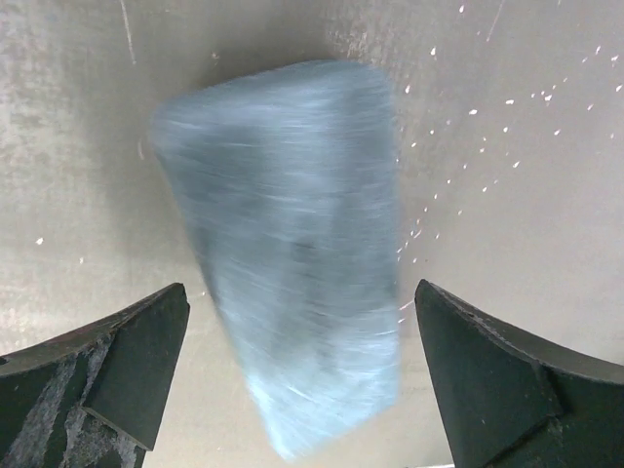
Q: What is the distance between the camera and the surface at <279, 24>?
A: It's roughly 122 millimetres from the lens.
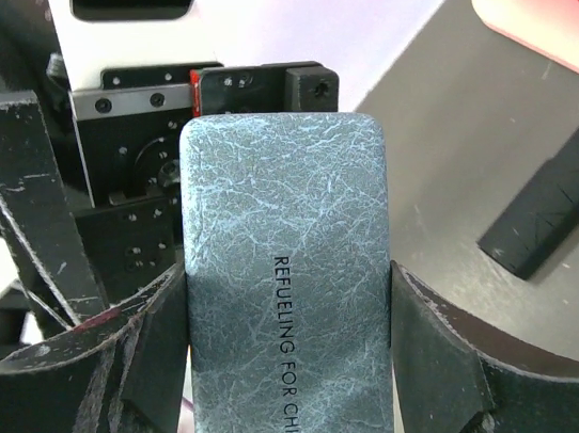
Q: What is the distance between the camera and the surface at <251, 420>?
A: It's roughly 132 millimetres from the lens.
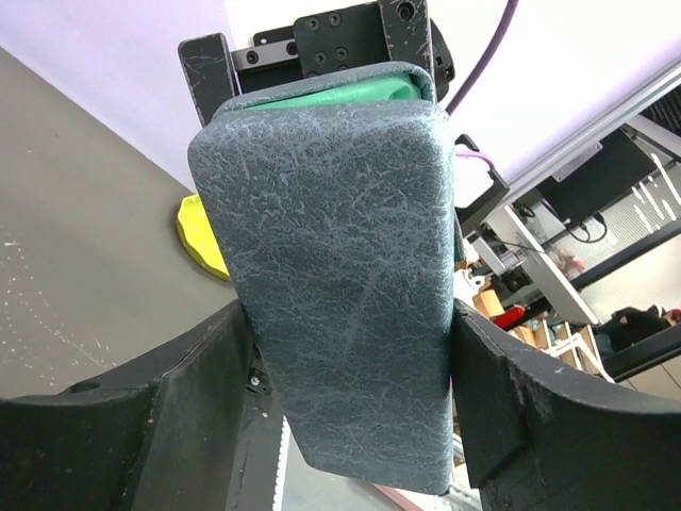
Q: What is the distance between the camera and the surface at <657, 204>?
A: It's roughly 4053 millimetres from the lens.
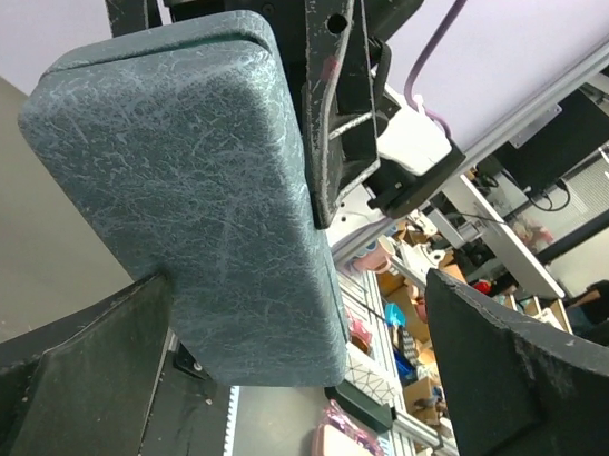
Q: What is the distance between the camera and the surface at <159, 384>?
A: It's roughly 568 millimetres from the lens.
